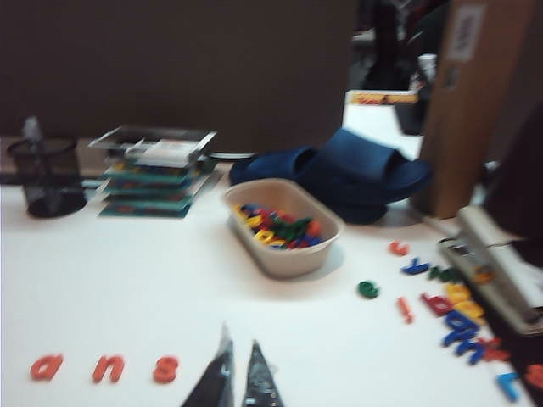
**Question:** Is pixel (468, 238) further away from the camera than pixel (173, 334)? Reply YES or NO.
**Answer:** YES

**Question:** What depth does the camera see pixel (75, 281) at, in centimeters? A rough figure will do.
**Answer:** 44

**Question:** the depth at pixel (177, 334), in centimeters? A rough figure will do.
**Answer:** 38

**Question:** Pixel (249, 341) is how far from the camera, in centimeters? A rough figure will do.
**Answer:** 37

**Question:** So how far is pixel (79, 383) from pixel (216, 125), in centimeters? A rough figure will do.
**Answer:** 50

**Question:** Give me the depth of pixel (79, 383). [centimeters] A rough figure will do.
**Answer:** 33

**Question:** quick q: pixel (216, 125) under 140 centimetres from the cam? Reply YES or NO.
**Answer:** YES

